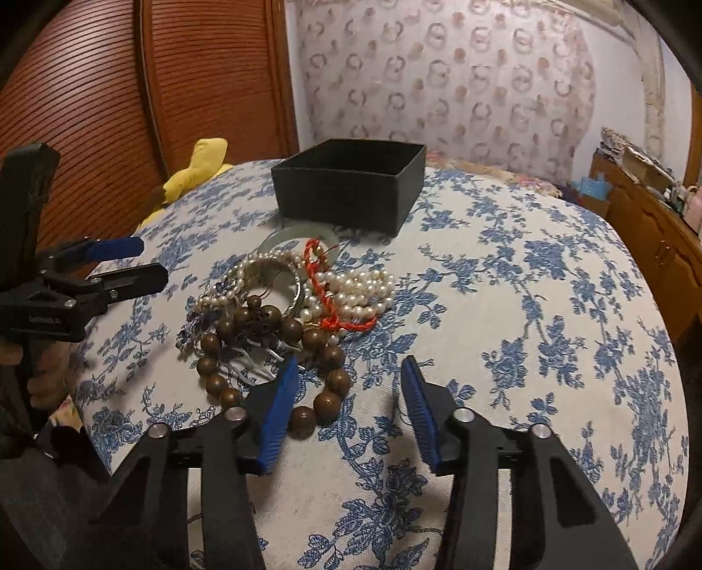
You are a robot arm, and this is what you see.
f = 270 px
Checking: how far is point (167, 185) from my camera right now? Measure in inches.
20.6in.

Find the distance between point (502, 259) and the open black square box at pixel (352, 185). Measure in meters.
0.143m.

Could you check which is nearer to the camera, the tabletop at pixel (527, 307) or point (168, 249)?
The tabletop at pixel (527, 307).

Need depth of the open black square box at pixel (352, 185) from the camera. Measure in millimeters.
214mm.

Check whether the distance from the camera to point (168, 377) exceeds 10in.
No.

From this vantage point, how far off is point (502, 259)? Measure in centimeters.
20.4cm.

